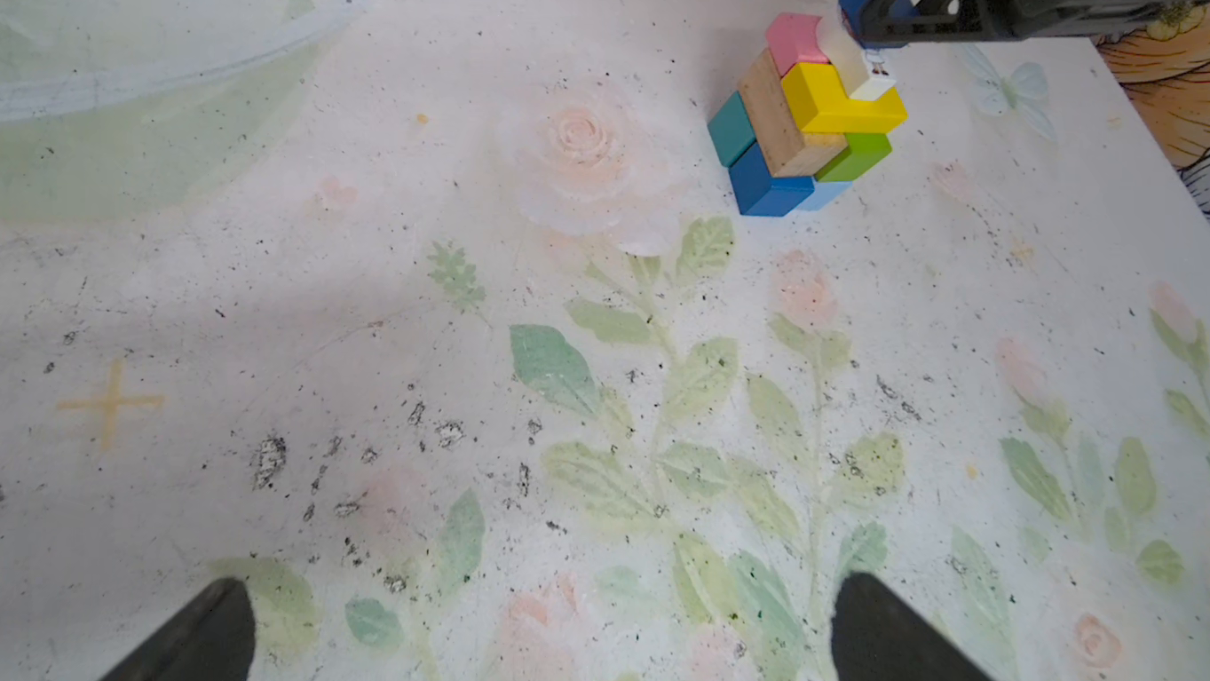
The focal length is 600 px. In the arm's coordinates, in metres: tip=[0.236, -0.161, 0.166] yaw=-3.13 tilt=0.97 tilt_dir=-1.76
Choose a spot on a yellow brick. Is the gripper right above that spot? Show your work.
Yellow brick: pixel (826, 113)
Where the gripper would land: (422, 609)
Offset right in the image ≈ 0.168 m
Offset up in the image ≈ 0.201 m
Image right, in the arm's axes = (cos(yaw), sin(yaw)) = (cos(-3.13), sin(-3.13)) = (-1.000, -0.012)
Image up, in the arm's axes = (-sin(yaw), cos(yaw)) = (0.012, -1.000)
Move = offset right * image right + offset up * image up = 0.168 * (-1.000, -0.012) + 0.201 * (0.012, -1.000) = (-0.166, -0.203) m
Goal = tip + move = (0.236, -0.161) + (-0.166, -0.203) = (0.070, -0.364) m
Length of the move = sqrt((-0.166)^2 + (-0.203)^2) = 0.262 m
Lined up (within 0.02 m)? 0.262 >= 0.02, so no
